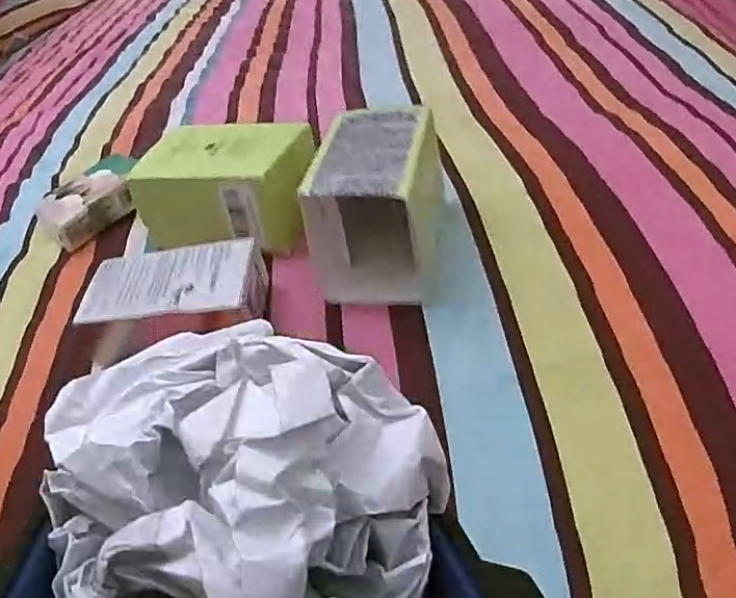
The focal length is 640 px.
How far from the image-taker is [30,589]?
7.8cm

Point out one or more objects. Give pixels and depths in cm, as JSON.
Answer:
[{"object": "printed white leaflet", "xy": [177, 283], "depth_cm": 26.5}, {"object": "open-ended green box", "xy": [371, 205], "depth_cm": 24.7}, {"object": "small white-and-green box", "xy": [83, 205], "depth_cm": 35.0}, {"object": "closed green box", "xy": [218, 179], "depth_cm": 29.3}]

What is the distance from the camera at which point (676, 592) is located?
0.544 feet

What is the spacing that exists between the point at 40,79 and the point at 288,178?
1.767 ft

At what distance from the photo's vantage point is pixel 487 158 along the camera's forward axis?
0.36 meters

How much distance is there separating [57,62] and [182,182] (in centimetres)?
55.4

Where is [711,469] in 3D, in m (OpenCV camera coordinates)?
(0.124, 0.056, 0.196)

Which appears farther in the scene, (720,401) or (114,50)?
(114,50)

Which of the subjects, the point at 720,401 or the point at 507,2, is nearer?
the point at 720,401

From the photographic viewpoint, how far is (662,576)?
171 millimetres

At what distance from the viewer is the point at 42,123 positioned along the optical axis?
53.3cm

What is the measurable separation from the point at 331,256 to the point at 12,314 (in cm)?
19.0

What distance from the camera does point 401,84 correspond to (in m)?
0.46

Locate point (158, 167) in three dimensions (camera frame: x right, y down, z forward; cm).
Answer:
(-10.6, -6.9, 31.1)

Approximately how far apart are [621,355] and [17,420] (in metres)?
0.26

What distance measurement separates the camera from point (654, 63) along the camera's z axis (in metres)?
0.45

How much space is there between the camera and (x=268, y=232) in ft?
1.01

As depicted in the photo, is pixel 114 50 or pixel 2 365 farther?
pixel 114 50
